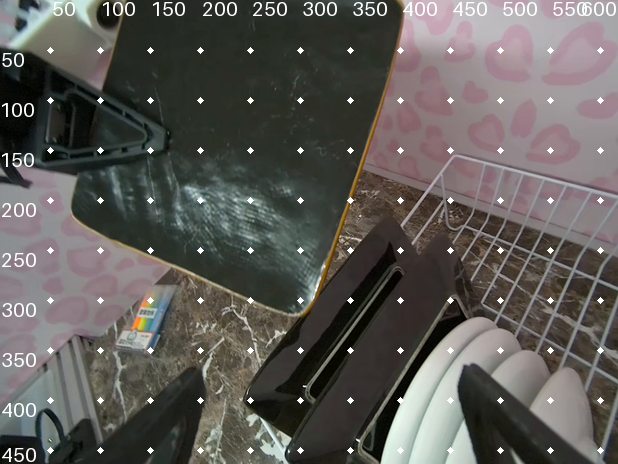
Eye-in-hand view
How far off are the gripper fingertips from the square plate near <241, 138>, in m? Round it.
0.16 metres
